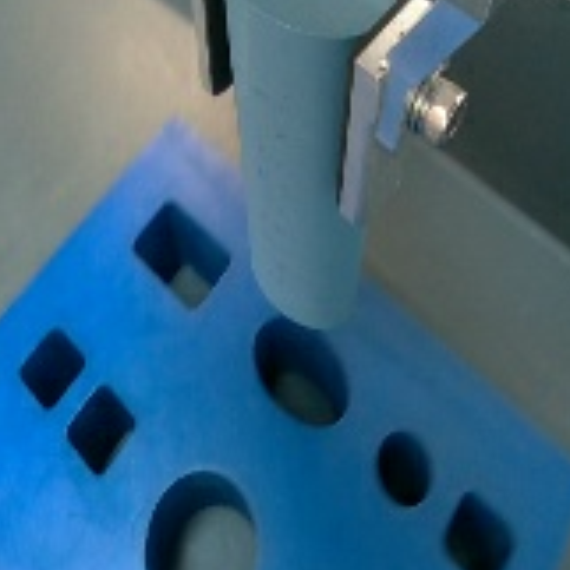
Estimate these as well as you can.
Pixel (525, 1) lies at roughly 252 millimetres from the camera.
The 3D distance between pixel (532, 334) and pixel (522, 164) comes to 70 millimetres.
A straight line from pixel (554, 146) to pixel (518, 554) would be 158 millimetres long.
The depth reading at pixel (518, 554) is 209 millimetres.
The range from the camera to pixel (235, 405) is 229 millimetres.
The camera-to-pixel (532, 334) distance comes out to 295 millimetres.
